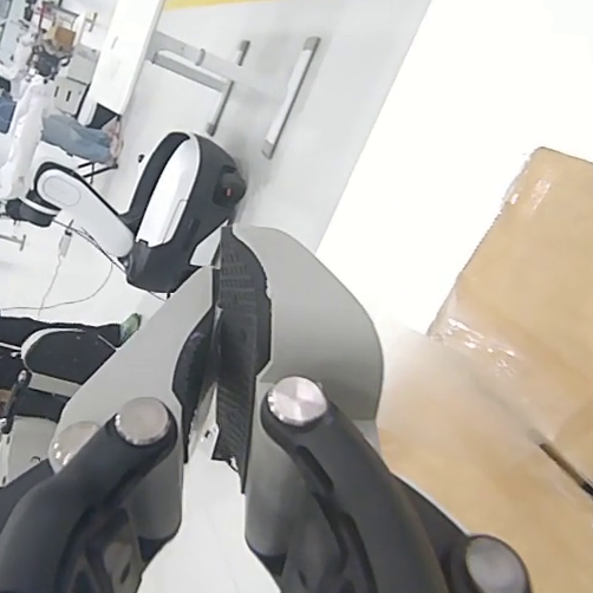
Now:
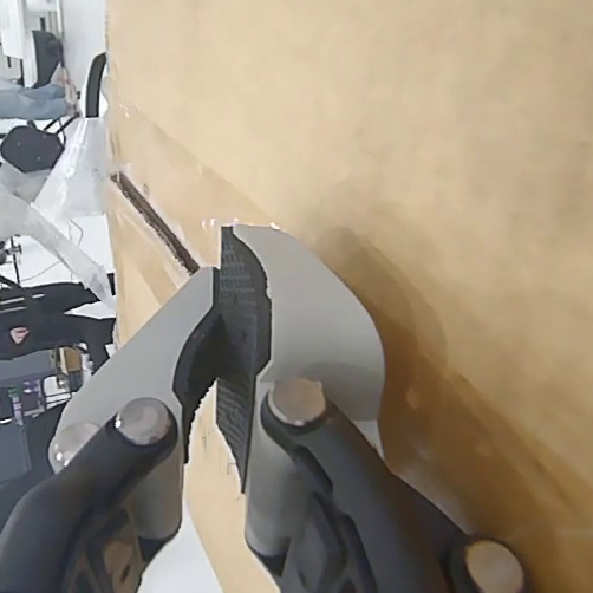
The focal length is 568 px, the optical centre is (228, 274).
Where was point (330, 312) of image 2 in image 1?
moved
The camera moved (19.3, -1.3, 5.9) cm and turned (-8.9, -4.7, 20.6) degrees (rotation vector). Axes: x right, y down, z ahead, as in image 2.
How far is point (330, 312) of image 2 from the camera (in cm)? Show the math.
Same point in image 1: it moved, so can't triangulate
Depth ≈ 10.0 cm
